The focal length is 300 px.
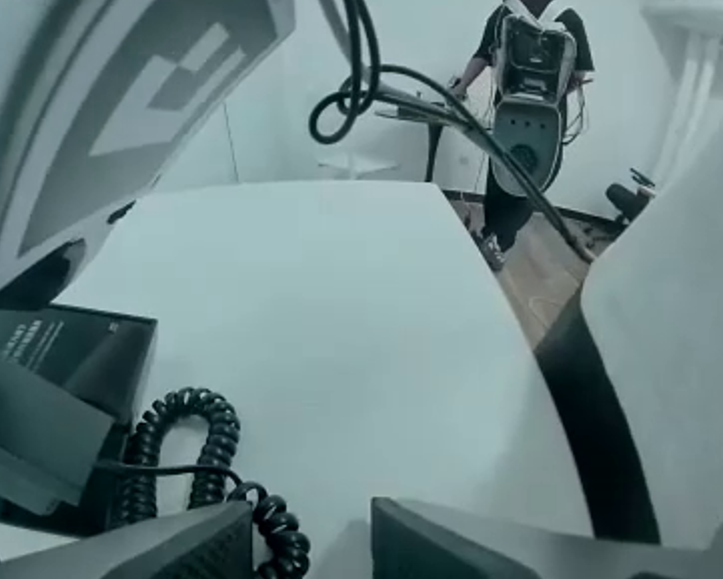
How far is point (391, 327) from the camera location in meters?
0.193

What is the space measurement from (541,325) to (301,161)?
1.615 metres

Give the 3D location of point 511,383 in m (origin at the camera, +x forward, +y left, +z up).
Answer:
(0.158, -0.085, -0.049)

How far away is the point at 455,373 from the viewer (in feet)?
0.539

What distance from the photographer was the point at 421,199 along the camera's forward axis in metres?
0.362

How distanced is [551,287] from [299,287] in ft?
5.665

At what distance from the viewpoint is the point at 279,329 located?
191 mm

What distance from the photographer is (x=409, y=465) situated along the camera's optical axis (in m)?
0.121

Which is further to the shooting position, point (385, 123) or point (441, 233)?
point (385, 123)

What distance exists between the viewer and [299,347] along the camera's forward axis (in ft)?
0.585

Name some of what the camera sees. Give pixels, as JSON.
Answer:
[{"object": "person", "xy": [575, 35]}, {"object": "coiled black cord", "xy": [271, 517]}]

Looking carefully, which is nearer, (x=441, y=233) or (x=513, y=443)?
(x=513, y=443)

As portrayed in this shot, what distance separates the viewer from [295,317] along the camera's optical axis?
20.0 cm

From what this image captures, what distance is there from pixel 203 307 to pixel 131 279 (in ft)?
0.363

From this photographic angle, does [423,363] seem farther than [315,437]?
Yes

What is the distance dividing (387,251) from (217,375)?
172 mm

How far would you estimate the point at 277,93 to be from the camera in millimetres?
1657

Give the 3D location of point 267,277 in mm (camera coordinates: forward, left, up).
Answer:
(239, 75, 11)
